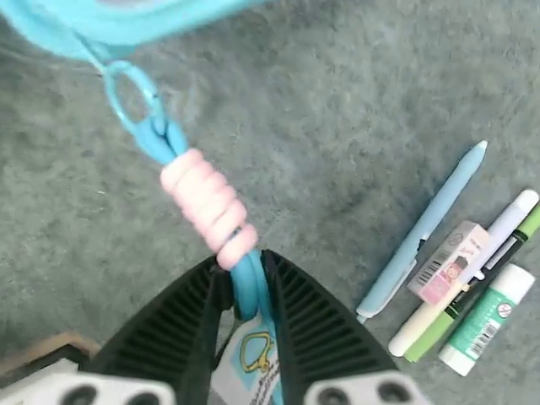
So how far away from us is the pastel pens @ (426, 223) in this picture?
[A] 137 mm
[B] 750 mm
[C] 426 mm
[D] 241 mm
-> D
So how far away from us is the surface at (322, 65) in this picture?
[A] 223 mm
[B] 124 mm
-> A
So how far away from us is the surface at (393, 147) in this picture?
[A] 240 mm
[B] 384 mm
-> A
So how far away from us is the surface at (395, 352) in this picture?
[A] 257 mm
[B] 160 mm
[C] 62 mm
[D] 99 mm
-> A
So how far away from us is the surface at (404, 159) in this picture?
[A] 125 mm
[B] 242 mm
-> B
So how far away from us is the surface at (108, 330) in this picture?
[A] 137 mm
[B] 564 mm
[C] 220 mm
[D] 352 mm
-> C
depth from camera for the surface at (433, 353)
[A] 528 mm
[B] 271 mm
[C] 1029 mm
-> B
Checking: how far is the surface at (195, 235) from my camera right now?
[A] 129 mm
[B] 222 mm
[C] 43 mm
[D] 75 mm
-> B
